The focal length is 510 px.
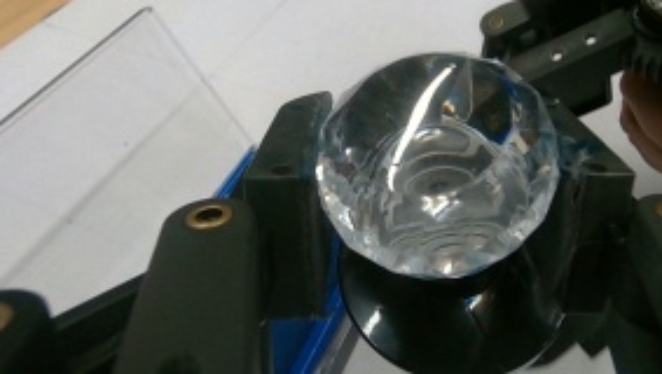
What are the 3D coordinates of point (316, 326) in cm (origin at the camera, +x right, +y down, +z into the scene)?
(-0.5, 5.6, 20.8)

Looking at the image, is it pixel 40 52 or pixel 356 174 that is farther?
pixel 40 52

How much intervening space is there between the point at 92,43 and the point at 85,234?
16.3 centimetres

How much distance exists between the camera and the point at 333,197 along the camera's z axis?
0.287 feet

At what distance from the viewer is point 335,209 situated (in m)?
0.087

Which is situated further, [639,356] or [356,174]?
[356,174]

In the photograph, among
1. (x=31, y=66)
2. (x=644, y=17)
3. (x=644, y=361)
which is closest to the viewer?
(x=644, y=361)

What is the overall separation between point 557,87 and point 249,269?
0.115m

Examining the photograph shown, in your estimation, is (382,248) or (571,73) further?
(571,73)

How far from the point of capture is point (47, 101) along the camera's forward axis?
19.7 centimetres

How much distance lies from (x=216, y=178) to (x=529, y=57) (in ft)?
0.607

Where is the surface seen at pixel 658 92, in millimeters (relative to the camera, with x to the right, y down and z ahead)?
(105, -30, 150)

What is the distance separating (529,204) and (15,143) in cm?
18.1

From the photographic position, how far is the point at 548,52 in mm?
142

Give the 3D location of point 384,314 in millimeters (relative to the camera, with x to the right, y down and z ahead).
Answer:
(11, 25, 100)

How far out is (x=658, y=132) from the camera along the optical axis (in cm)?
15.4

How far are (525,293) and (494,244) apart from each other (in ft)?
0.064

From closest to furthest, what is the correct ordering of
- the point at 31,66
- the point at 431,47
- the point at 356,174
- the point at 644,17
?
the point at 356,174, the point at 644,17, the point at 431,47, the point at 31,66

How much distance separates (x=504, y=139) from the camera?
88 mm

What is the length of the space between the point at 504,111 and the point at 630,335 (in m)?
0.043

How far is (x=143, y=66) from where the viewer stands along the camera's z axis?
0.227 m

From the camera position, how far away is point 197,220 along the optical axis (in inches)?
3.19

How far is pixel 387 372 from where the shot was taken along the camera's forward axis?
0.683 ft
